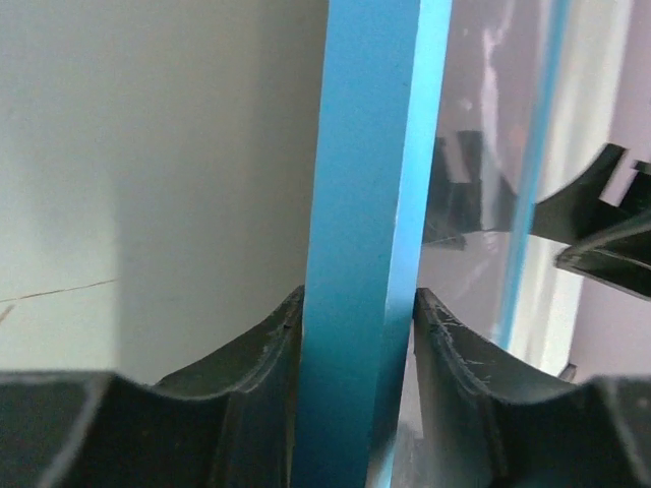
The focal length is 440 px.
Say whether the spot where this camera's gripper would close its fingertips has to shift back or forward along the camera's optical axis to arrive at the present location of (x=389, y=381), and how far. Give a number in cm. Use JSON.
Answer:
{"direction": "back", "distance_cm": 4.7}

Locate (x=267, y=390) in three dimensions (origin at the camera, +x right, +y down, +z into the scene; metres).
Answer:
(-0.012, 0.030, 0.090)

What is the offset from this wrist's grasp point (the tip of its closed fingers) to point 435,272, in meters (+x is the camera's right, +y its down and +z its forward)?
(0.060, 0.000, 0.136)

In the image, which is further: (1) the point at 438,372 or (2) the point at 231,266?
(2) the point at 231,266

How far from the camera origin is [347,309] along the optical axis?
9.9 centimetres

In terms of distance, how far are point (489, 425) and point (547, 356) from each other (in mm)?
626

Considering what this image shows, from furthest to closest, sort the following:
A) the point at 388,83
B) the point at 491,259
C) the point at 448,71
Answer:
the point at 491,259 → the point at 448,71 → the point at 388,83

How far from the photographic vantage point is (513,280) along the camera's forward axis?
40.0 centimetres

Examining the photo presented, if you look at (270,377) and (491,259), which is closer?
(270,377)

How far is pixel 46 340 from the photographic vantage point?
5.35 inches

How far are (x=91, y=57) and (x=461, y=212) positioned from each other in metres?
0.23

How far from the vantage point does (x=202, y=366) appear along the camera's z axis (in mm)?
87

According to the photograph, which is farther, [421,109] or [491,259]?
[491,259]

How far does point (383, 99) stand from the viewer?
0.291ft

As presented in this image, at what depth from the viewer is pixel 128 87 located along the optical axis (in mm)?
138

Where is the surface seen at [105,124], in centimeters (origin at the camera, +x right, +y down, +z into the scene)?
(-6.5, -3.5, 13.5)

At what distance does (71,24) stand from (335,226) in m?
0.09

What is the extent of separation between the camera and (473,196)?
30.3 cm

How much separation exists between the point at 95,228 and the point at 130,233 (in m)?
0.01

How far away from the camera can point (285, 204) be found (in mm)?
191

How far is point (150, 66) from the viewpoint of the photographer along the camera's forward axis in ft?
0.46

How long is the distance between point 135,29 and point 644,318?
2.700ft

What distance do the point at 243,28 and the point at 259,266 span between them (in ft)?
0.30

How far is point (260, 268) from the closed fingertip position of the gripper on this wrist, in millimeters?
57

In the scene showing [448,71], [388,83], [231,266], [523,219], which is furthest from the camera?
[523,219]

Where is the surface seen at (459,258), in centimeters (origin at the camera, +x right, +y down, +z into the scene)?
(9.6, 1.1, 30.6)

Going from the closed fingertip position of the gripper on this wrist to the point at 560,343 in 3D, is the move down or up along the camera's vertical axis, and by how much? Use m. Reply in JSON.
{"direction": "down", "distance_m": 0.138}
